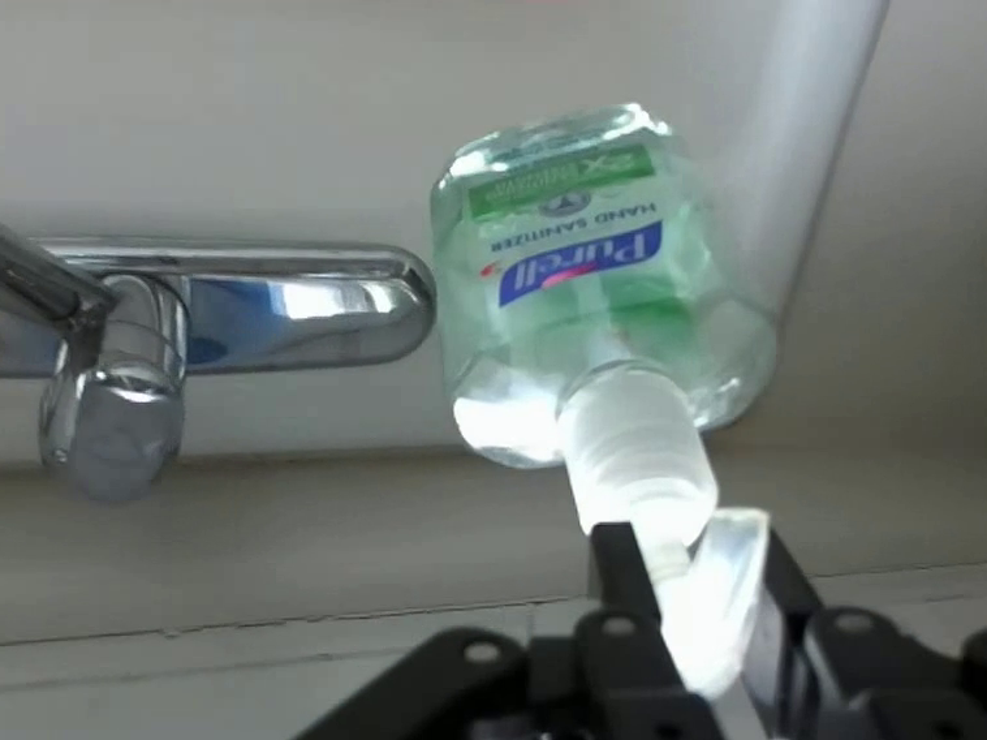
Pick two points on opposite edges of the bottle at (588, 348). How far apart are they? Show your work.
True size ≈ 6.8 cm
Edge pixels: (455, 419), (736, 272)
Apparent size = √((736 − 455)² + (419 − 272)²) = 317 px
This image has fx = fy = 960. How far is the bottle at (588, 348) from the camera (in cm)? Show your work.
Distance from the camera = focal length × true size ÷ apparent size = 960 × 6.8 ÷ 317 = 20.6 cm
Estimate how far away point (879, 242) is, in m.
0.47
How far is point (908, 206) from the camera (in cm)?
46.4
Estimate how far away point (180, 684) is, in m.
0.39
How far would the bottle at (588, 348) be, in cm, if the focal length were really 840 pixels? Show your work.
Distance from the camera = focal length × true size ÷ apparent size = 840 × 6.8 ÷ 317 = 18.0 cm
